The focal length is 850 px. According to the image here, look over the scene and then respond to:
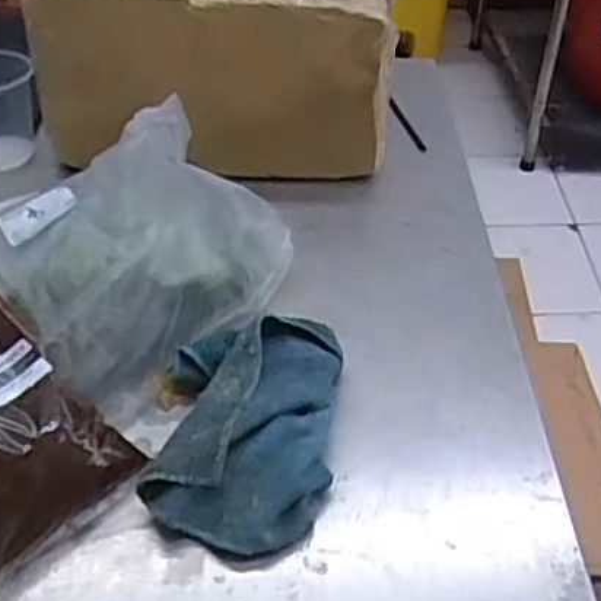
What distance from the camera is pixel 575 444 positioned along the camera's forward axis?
1218 millimetres

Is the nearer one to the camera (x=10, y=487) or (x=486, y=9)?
(x=10, y=487)

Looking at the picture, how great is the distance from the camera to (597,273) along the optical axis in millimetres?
1914

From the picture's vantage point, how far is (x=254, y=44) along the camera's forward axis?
0.81 m

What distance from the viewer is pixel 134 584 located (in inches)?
23.46

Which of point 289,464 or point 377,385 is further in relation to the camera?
point 377,385

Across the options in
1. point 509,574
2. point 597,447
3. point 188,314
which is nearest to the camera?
point 509,574

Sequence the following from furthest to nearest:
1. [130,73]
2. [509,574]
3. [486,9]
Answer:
1. [486,9]
2. [130,73]
3. [509,574]

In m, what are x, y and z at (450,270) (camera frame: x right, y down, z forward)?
(0.143, -0.029, 0.806)

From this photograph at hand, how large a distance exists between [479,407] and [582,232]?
56.24 inches

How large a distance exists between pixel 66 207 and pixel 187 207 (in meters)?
0.09

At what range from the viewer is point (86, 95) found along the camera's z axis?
87.4 cm

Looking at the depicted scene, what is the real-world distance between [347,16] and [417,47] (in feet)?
6.67

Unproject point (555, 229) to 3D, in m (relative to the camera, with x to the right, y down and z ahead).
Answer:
(0.610, -0.169, 1.986)

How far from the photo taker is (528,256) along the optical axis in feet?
6.37

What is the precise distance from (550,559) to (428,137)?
515 millimetres

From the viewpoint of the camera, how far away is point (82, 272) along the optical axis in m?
0.68

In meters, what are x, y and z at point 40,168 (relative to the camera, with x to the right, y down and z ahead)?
(-0.269, -0.140, 0.927)

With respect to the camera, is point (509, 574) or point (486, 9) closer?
point (509, 574)

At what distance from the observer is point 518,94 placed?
220.7 cm

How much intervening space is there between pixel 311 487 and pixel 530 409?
201mm

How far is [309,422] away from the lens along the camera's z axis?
0.62 m

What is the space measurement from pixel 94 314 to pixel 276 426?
17.2 cm
